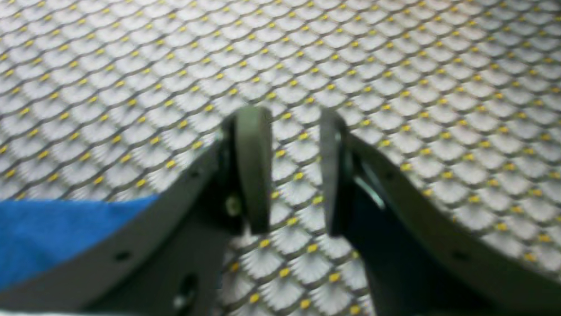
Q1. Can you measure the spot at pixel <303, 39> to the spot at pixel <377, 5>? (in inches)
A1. 4.1

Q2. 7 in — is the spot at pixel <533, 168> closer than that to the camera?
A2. no

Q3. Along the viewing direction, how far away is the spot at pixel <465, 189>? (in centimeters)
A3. 25.7

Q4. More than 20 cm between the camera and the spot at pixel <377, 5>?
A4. yes

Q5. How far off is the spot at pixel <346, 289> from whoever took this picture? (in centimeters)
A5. 22.7

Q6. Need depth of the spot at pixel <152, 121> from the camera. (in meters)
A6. 0.287

